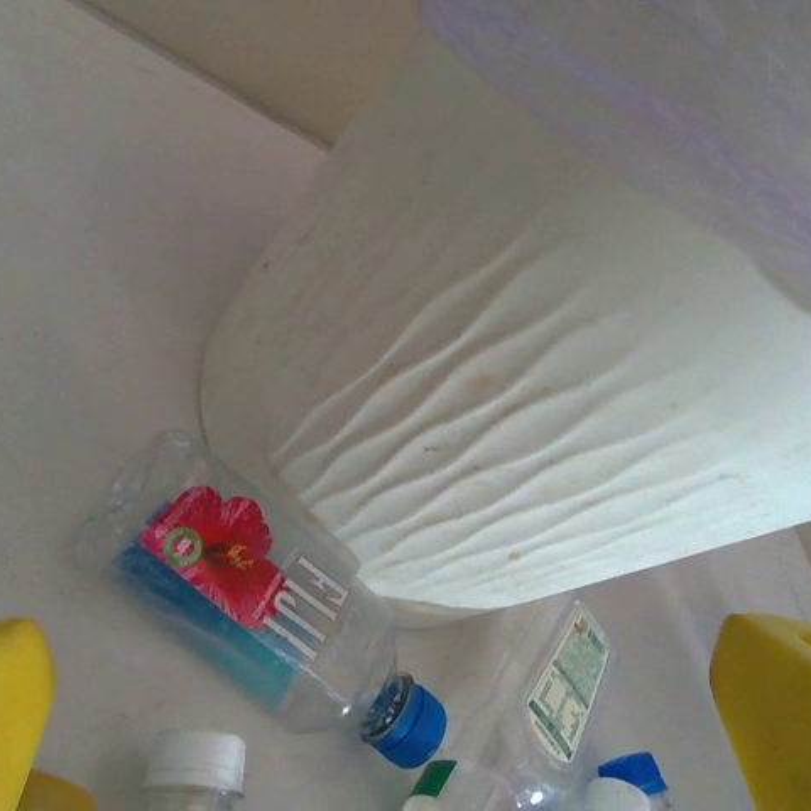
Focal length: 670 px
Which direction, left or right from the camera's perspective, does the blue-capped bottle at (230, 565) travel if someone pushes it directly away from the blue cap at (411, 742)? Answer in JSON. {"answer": "left"}
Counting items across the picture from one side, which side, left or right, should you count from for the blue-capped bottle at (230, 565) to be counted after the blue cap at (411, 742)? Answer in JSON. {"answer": "right"}
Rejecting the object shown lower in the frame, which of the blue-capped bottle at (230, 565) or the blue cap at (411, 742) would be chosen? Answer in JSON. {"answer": "the blue-capped bottle"}
